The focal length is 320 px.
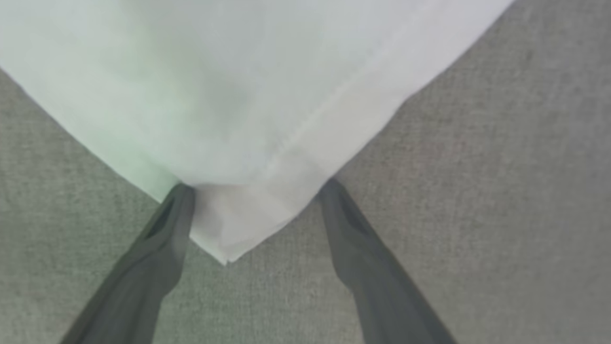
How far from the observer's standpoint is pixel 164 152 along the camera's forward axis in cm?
8.6

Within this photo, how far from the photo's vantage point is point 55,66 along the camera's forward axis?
0.07 metres

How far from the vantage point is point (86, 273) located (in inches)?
3.81

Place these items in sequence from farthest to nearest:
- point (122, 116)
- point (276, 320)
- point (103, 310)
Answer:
point (276, 320), point (122, 116), point (103, 310)

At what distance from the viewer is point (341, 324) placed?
0.11 meters

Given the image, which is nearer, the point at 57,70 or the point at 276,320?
the point at 57,70

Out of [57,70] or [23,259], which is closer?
[57,70]

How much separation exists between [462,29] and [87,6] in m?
0.09

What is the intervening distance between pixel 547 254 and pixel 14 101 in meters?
0.17

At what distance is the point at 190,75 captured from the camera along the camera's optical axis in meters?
0.08

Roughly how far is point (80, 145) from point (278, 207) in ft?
0.19

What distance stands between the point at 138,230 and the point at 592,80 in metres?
0.14

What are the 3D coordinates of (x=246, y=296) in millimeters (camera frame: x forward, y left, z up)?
(105, 19, -41)

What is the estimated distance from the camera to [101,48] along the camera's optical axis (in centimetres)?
7.4

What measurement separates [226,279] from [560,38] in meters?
0.12

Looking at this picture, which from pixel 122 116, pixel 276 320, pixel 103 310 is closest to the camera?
pixel 103 310

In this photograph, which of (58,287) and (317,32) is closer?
(317,32)

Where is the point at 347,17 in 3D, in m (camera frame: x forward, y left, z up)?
(0.076, -0.010, 0.037)

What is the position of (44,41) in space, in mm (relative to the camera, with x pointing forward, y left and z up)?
(70, 63, 32)

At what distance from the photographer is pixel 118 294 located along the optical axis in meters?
0.06

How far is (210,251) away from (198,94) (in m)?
0.05

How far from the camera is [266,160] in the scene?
0.09 m

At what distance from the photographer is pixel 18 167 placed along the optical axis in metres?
0.08
